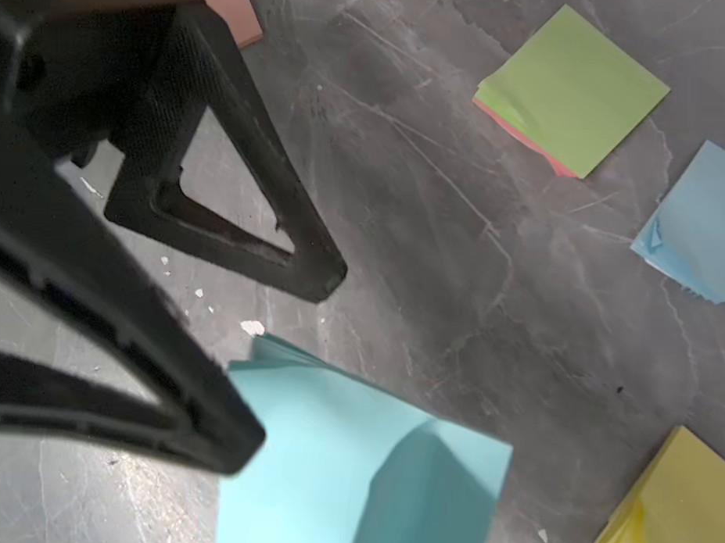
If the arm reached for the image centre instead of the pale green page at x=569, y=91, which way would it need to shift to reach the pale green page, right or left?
Right

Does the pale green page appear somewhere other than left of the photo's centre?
Yes

